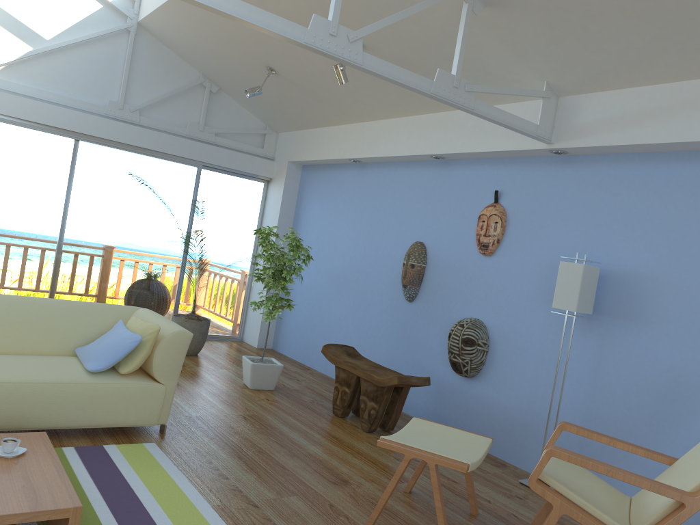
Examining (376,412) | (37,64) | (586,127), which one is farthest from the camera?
(37,64)

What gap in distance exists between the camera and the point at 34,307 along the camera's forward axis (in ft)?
12.5

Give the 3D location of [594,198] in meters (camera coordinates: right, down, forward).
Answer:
(1.62, -0.42, 4.01)

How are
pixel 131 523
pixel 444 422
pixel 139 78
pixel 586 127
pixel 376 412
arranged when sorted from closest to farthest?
1. pixel 131 523
2. pixel 586 127
3. pixel 376 412
4. pixel 444 422
5. pixel 139 78

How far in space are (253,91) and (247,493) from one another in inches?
153

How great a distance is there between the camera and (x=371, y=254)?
5863 mm

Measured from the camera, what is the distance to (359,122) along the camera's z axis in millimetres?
5948

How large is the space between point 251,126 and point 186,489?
5016 millimetres

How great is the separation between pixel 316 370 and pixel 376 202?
1877mm

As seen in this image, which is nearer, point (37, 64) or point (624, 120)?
point (624, 120)

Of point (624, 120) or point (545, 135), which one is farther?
point (545, 135)

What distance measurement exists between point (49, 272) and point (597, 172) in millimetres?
5105

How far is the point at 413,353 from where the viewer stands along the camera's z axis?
17.1 feet

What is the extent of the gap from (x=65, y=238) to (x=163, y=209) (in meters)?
1.03

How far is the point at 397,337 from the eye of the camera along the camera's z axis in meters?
5.41

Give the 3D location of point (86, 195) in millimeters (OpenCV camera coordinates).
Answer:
(-2677, -677, 6159)

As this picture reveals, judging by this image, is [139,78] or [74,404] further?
[139,78]

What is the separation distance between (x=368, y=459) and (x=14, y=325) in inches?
91.8

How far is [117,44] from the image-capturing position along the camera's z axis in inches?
244

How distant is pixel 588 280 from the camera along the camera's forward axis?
148 inches

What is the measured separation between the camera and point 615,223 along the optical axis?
387cm

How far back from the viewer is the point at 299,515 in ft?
9.52

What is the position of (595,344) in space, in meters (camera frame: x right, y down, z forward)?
(1.57, 0.53, 3.87)
